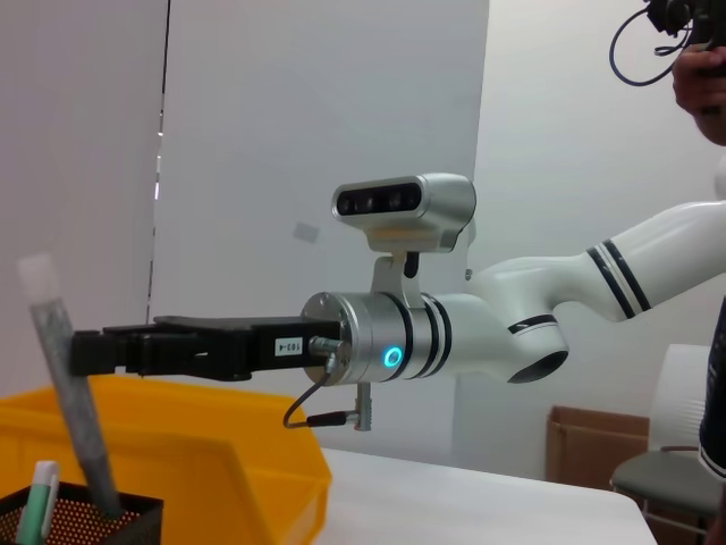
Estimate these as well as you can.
From where this photo was taken, how far away is the yellow trash can near 204,460 in inches? Reply in plain English. The yellow trash can near 204,460 lies at roughly 16.9 inches from the camera.
Identify the one closer to the camera: the surface at 347,505 or the holder near 85,526. Reply in plain English. Comparing the surface at 347,505 and the holder near 85,526, the smaller distance from the camera belongs to the holder near 85,526.
How far is the surface at 546,98 from where the picture was taken in inches? Reply in plain English. Along the camera's viewing axis, the surface at 546,98 is 102.8 inches out.
the surface at 277,231 further than 20 inches from cam
Write 1 for yes and 0 for no. 1
Give me the range from the camera to the surface at 655,184. (in inches) Reply in plain English. By my estimate, the surface at 655,184 is 100.8 inches from the camera.
When you look at this photo, can you tell me which of the two, the surface at 16,204 or the surface at 643,115, is positioned farther away from the camera that took it? Reply in plain English. Of the two, the surface at 16,204 and the surface at 643,115, the farther is the surface at 643,115.
Give me the depth of the surface at 560,21. (in inches) Reply in plain English. The z-distance from the camera to the surface at 560,21 is 101.7 inches.
What's the length of the vector from the holder near 85,526 to the surface at 560,21 in inches? Reply in plain English. The straight-line distance between the holder near 85,526 and the surface at 560,21 is 103.4 inches.
